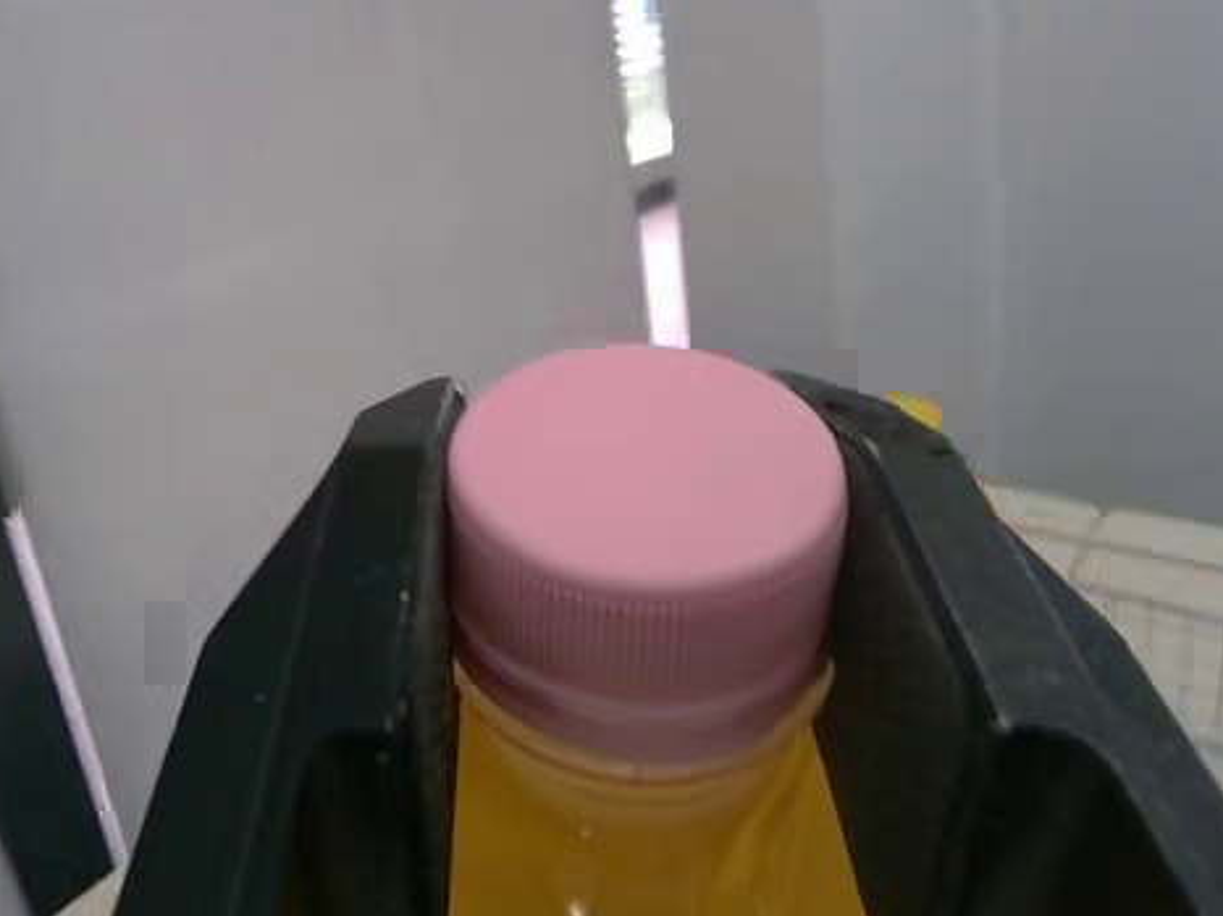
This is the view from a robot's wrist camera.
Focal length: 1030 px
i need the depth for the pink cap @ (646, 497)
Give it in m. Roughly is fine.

0.07

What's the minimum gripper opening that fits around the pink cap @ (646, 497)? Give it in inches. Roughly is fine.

1

